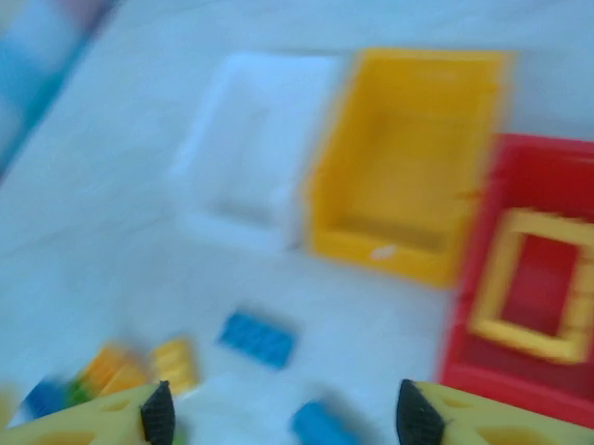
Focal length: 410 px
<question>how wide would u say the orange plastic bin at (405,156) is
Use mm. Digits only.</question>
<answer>120</answer>
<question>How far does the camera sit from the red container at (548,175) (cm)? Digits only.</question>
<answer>28.9</answer>
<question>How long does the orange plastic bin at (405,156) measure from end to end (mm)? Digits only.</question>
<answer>180</answer>
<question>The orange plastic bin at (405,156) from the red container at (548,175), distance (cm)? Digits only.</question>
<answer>12.6</answer>
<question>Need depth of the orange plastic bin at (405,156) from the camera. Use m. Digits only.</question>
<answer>0.384</answer>
